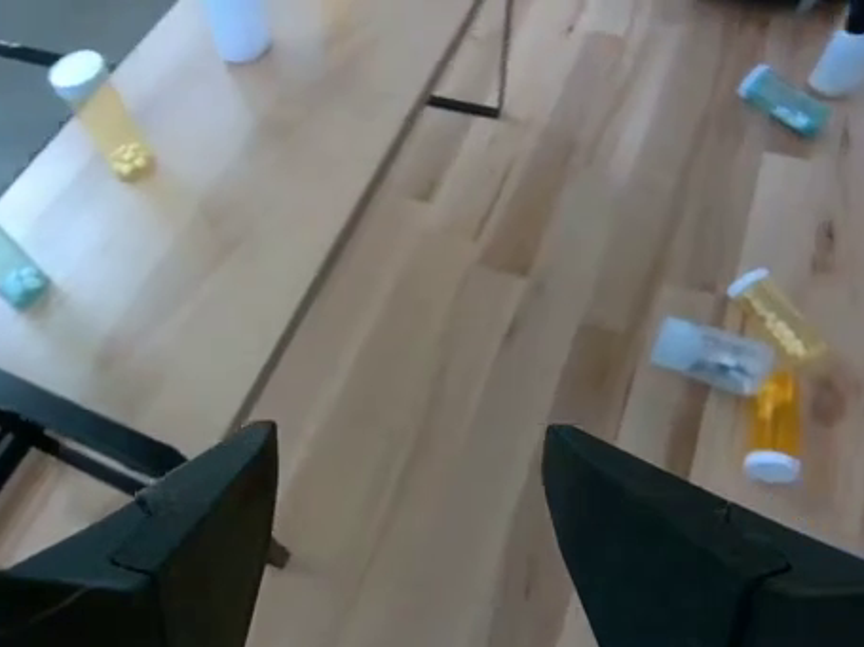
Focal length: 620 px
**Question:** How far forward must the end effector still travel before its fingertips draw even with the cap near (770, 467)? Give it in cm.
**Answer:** 20.2 centimetres

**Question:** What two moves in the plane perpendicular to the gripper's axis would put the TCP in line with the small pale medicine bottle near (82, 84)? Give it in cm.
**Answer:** 14.2 centimetres to the left; 7.3 centimetres up

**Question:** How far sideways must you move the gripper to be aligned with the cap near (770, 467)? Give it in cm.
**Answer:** 21.5 centimetres to the right

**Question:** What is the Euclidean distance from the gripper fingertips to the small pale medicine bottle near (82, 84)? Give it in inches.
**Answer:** 10.4 inches

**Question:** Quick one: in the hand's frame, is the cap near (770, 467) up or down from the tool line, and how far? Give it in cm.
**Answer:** 12.5 centimetres down

